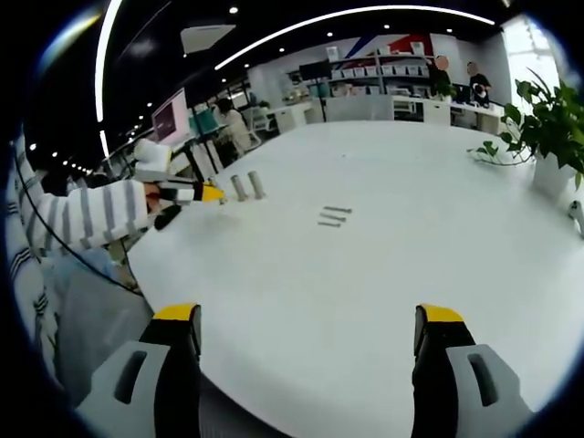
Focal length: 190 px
Comparing how far point (322,103) and point (257,290) are from the camera, the farther is point (322,103).
Comparing how far point (349,74) and point (463,242) are from the camera, the farther is point (349,74).
Comparing how far point (285,119) and point (461,163) are from the camera, the farther is point (285,119).
The direct distance between point (463,242) and point (285,119) works out to 355.7cm.
